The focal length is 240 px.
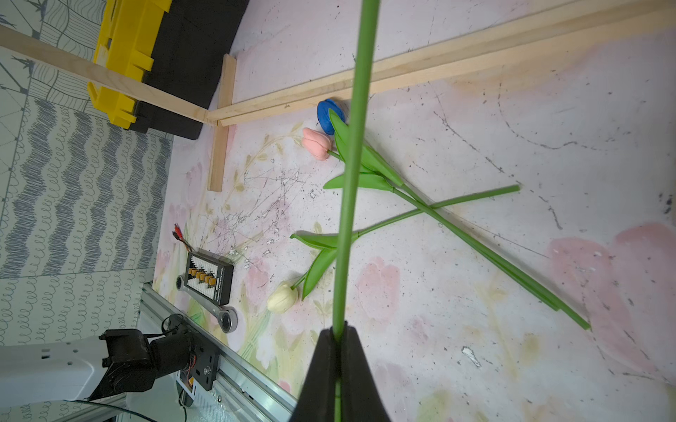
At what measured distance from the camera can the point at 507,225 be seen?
214mm

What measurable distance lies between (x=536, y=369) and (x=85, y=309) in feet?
2.865

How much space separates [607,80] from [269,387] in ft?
1.632

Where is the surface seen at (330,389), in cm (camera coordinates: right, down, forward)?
(-0.1, 4.7, 6.5)

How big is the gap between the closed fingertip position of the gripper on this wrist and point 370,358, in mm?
214

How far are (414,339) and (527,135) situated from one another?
21.2cm

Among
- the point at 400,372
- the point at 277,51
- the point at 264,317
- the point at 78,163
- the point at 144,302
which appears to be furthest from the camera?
the point at 144,302

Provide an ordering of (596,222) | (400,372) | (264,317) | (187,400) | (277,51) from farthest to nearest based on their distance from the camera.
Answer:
(187,400) → (277,51) → (264,317) → (400,372) → (596,222)

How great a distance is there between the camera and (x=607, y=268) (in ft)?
0.579

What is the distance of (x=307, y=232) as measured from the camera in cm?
34.7

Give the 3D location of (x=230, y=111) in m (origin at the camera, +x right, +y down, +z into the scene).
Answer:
(-0.185, -0.157, 0.417)

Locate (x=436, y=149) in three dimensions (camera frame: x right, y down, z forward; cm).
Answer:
(10.9, -5.7, 25.6)

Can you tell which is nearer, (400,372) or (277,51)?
(400,372)

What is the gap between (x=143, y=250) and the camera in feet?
2.175

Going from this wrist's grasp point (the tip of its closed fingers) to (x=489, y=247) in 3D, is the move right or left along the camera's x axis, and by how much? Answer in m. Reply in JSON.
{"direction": "right", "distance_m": 0.143}

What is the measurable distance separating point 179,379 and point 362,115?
2.151ft

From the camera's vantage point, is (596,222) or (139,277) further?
(139,277)

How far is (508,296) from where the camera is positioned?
0.682ft

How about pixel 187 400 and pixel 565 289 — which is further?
pixel 187 400

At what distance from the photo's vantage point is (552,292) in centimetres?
19.2

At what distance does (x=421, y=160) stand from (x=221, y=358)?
460 mm

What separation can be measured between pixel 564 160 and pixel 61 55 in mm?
574

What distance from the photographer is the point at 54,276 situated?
0.532 metres

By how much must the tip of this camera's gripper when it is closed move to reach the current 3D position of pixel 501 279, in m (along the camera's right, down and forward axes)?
(0.149, 0.010, 0.117)

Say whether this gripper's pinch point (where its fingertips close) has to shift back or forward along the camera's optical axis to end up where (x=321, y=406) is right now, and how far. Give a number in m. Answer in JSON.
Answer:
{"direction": "back", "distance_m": 0.035}

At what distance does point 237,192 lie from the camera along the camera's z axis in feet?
1.501

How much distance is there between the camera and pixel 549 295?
18.6 cm
